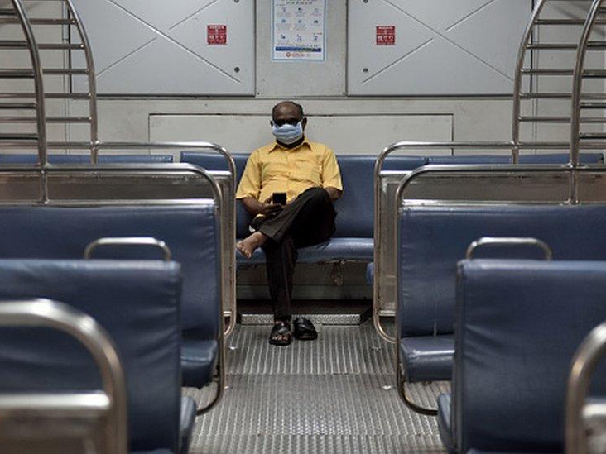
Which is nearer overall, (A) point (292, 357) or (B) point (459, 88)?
(A) point (292, 357)

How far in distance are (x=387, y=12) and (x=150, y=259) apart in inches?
190

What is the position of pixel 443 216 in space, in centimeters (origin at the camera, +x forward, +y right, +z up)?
(441, 60, 5)

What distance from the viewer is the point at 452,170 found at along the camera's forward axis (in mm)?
4636

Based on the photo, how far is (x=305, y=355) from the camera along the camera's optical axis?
631cm

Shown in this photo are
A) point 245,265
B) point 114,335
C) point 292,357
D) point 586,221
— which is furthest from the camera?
point 245,265

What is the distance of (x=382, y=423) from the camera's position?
4.89 metres

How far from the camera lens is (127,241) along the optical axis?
372 cm

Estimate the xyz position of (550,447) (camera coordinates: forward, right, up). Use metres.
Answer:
(2.87, 0.69, -0.62)

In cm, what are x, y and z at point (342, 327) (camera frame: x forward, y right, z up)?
(712, 27, -70)

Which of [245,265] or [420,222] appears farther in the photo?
[245,265]

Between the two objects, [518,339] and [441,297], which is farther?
[441,297]

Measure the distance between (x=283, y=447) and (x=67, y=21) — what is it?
2.82 m

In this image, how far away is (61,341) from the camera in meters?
2.77

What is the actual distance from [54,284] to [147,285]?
26cm

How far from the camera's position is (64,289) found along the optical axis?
2829 mm

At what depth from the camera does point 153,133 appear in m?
8.35

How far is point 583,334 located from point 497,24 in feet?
19.5

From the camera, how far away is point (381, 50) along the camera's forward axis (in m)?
8.39

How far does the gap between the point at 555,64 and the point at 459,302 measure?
6.00 meters

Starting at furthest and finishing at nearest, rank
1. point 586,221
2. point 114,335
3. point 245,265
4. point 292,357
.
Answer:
1. point 245,265
2. point 292,357
3. point 586,221
4. point 114,335

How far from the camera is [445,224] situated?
4402 mm

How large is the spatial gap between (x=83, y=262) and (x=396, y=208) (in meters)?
2.00
